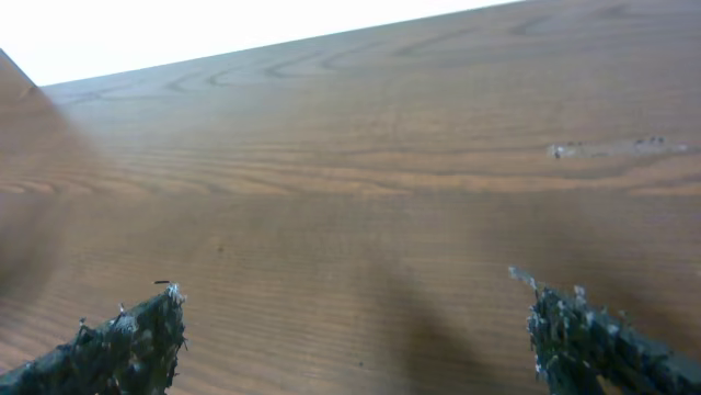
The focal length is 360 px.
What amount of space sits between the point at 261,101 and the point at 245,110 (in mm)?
23

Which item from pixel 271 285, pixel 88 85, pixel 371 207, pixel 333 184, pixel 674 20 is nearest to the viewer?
pixel 271 285

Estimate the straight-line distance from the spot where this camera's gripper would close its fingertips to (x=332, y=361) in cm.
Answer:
12.3

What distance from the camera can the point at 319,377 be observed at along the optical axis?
0.649 feet

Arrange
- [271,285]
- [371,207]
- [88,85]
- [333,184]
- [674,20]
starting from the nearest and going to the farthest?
[271,285], [371,207], [333,184], [674,20], [88,85]

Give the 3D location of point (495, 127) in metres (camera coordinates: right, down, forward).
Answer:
(0.126, -0.058, 0.302)

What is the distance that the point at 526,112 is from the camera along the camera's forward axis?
305mm

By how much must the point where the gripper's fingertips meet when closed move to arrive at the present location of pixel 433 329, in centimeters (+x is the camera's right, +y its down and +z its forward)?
(4.8, 4.0, 10.4)

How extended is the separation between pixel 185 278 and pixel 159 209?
0.109 meters

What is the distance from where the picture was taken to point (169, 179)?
1.272 ft

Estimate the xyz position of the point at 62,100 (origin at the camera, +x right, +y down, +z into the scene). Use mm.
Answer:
(-572, -192, 707)

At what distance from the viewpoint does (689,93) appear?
26.9 cm

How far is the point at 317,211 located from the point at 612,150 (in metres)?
0.222

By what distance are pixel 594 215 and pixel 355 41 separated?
1.313 feet

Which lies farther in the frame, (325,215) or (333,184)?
(333,184)

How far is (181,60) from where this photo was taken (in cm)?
67.6

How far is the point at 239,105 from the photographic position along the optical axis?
46.7 centimetres

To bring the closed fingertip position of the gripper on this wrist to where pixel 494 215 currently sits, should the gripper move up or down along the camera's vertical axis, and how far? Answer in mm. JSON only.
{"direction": "up", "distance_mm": 22}

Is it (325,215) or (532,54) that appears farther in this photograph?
(532,54)

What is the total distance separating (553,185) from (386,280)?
0.437 feet

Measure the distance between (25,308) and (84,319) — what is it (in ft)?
0.251

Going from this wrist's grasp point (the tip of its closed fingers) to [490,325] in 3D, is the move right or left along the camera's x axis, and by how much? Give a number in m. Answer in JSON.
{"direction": "right", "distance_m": 0.078}

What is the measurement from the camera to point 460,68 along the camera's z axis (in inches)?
15.12

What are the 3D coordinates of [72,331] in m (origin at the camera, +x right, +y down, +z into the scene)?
(-0.211, 0.104, 0.270)

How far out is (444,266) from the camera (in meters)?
0.224

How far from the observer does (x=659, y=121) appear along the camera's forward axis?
25.9 centimetres

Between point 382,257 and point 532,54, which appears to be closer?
point 382,257
